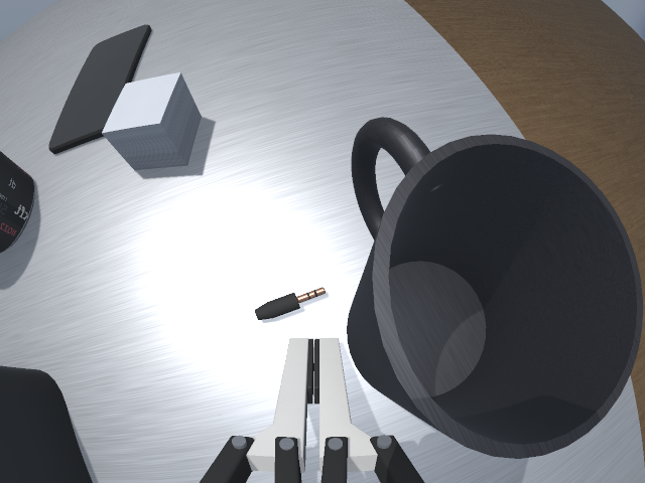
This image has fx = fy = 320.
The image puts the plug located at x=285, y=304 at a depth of 14.7 cm.
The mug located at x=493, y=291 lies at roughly 13.4 cm from the camera.
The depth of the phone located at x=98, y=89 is 21.5 cm.
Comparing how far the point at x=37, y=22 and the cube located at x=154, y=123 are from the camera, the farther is the point at x=37, y=22.
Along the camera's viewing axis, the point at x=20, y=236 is 17.5 cm out.
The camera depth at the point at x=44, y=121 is 22.0 cm.
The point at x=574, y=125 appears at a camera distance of 127.0 cm.
